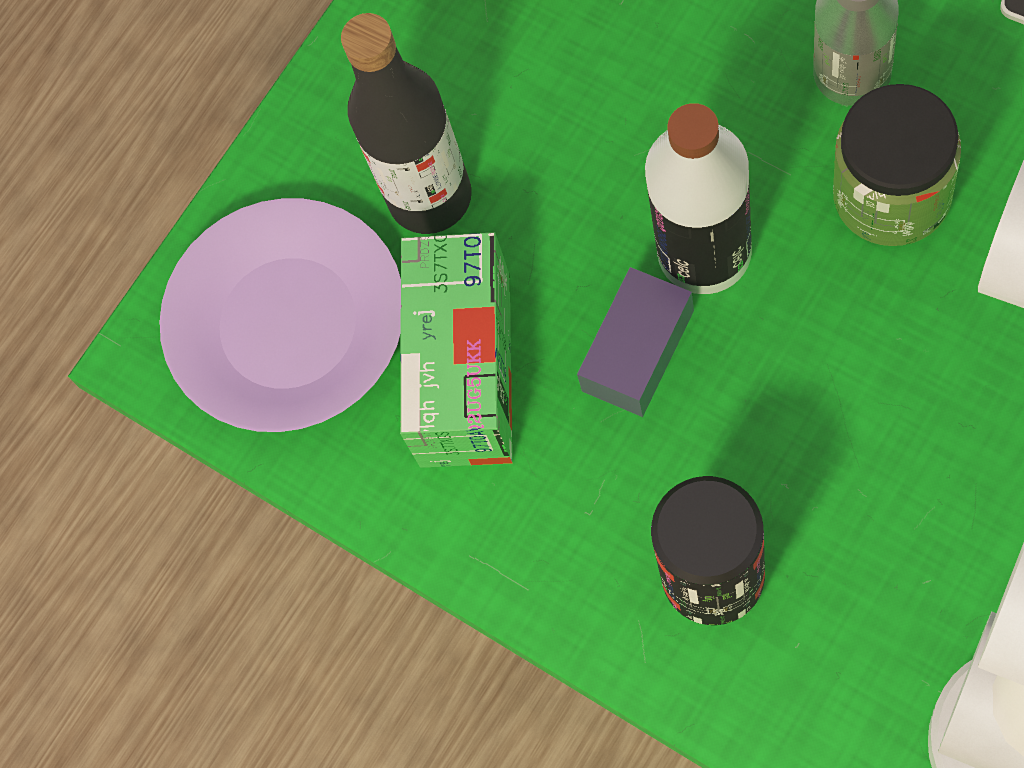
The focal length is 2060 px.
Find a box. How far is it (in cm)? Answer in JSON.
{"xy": [455, 350], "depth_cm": 130.8}
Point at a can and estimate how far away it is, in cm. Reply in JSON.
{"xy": [709, 549], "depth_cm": 120.1}
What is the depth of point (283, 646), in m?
2.06
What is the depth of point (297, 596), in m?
2.08
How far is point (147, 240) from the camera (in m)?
2.22
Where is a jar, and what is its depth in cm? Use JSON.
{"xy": [896, 165], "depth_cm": 129.3}
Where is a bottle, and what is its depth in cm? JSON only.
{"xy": [700, 201], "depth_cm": 124.9}
